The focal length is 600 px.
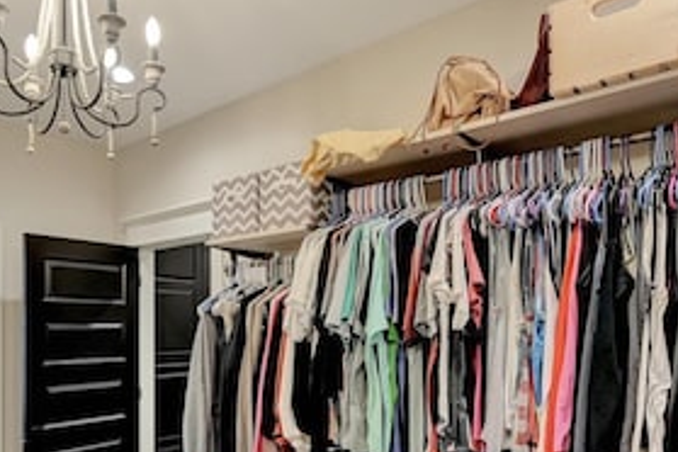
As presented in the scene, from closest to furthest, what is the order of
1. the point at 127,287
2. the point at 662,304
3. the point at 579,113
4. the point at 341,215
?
the point at 662,304 < the point at 579,113 < the point at 341,215 < the point at 127,287

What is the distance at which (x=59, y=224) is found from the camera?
3.52 m

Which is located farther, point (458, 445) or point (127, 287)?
point (127, 287)

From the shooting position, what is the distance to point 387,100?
2649 mm

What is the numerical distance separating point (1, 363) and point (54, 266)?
676mm

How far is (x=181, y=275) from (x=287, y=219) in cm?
216

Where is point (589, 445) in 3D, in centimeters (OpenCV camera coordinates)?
(61, 55, 149)

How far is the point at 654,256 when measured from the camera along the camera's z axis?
160 cm

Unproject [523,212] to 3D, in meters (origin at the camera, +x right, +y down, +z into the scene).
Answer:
(0.49, -0.01, 1.77)

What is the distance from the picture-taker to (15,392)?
3168 mm

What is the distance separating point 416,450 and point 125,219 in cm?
267

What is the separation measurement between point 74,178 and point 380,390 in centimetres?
263

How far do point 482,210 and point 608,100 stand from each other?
0.42m

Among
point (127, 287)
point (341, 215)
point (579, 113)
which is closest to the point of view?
point (579, 113)

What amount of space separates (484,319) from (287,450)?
0.89 meters

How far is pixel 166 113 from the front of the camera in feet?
11.2

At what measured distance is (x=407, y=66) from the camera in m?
2.62

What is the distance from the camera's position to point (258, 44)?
2.71 metres

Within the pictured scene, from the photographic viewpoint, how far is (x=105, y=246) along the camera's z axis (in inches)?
136

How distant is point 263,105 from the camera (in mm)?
3118

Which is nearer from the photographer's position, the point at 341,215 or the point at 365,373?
the point at 365,373

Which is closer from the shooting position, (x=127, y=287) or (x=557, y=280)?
(x=557, y=280)

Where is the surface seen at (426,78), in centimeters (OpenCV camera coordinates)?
(31, -54, 256)
